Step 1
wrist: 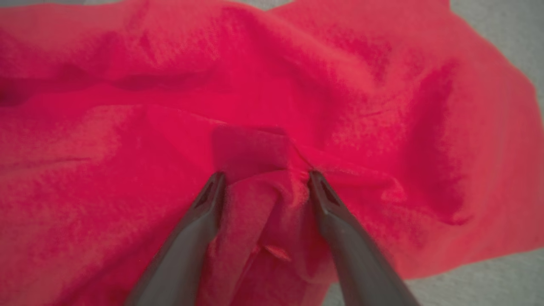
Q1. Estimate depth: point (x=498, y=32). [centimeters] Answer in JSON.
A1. {"answer_cm": 13.7}

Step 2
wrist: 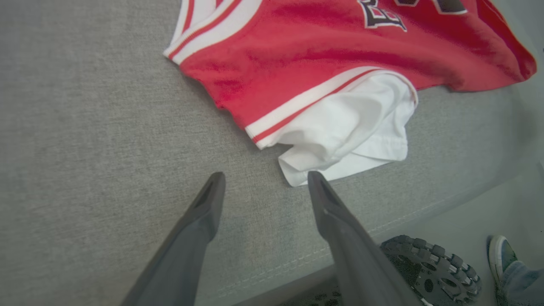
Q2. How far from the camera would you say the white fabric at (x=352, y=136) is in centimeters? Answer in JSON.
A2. {"answer_cm": 11.6}

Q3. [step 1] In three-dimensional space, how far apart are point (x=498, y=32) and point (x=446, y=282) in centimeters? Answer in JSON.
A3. {"answer_cm": 16.8}

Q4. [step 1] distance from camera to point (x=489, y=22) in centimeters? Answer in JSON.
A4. {"answer_cm": 13.8}

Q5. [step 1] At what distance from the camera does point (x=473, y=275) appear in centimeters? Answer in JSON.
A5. {"answer_cm": 10.6}

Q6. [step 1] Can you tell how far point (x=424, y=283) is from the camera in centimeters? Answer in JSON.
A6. {"answer_cm": 10.4}

